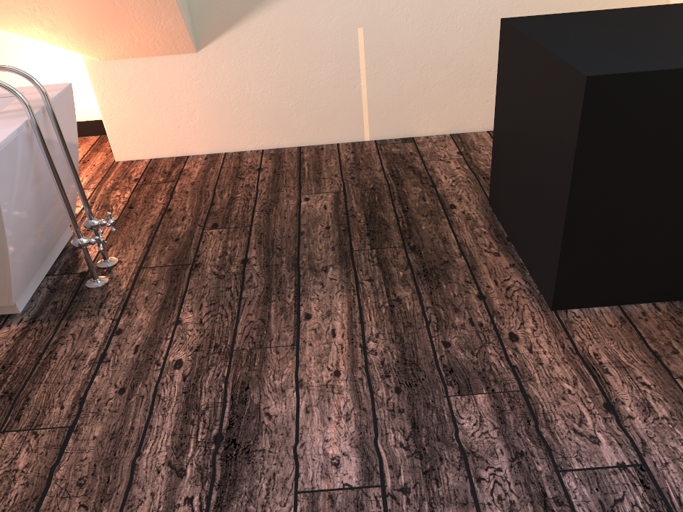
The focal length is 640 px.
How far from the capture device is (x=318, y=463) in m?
1.63

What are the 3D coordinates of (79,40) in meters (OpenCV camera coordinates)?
(-1.30, -1.07, 3.22)

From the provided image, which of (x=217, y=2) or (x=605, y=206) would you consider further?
(x=217, y=2)

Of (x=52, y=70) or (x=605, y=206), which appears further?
(x=52, y=70)

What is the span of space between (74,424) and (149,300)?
628 millimetres

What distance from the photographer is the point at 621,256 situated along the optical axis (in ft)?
6.57

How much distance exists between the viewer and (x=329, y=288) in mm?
2332

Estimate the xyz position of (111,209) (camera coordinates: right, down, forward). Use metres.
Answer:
(-1.11, -0.22, 3.09)

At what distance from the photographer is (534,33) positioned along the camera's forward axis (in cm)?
216

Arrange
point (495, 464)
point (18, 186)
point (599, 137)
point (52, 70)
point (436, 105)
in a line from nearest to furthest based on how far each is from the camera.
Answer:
point (495, 464), point (599, 137), point (18, 186), point (436, 105), point (52, 70)

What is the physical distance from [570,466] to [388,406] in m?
0.49

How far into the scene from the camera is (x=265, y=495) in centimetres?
156

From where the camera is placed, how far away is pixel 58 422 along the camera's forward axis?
182 centimetres

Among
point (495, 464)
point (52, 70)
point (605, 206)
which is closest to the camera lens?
point (495, 464)

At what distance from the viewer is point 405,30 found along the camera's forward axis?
3366 mm

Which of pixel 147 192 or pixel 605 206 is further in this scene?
pixel 147 192

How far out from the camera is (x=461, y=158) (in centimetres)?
334

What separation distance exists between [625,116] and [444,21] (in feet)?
6.00

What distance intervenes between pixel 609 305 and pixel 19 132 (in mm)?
1997

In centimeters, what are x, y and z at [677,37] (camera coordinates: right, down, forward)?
(101, -66, 196)

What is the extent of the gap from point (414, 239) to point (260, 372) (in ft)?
3.15

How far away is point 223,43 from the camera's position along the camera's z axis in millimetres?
3355

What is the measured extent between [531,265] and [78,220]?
2046mm
